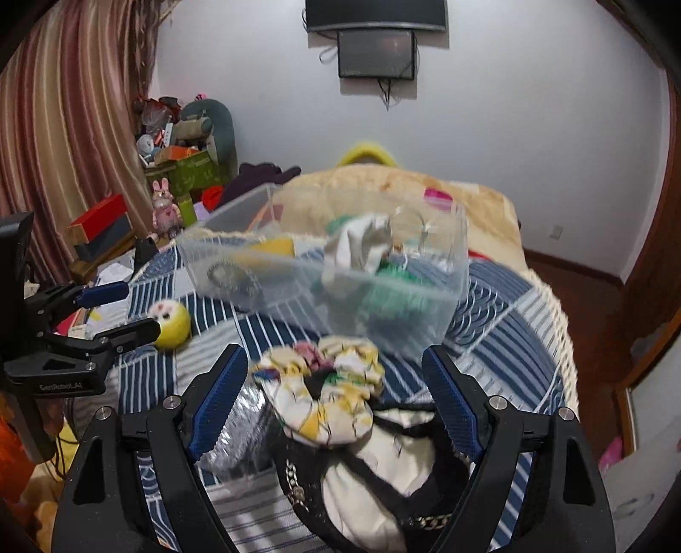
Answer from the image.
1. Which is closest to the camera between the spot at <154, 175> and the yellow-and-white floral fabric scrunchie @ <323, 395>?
The yellow-and-white floral fabric scrunchie @ <323, 395>, it seems.
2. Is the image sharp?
No, it looks somewhat soft and grainy.
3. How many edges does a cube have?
12 edges
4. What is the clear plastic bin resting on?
The bed
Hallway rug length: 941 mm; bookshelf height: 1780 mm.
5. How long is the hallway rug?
941 mm
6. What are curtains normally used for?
They cover a window to block light and give privacy.
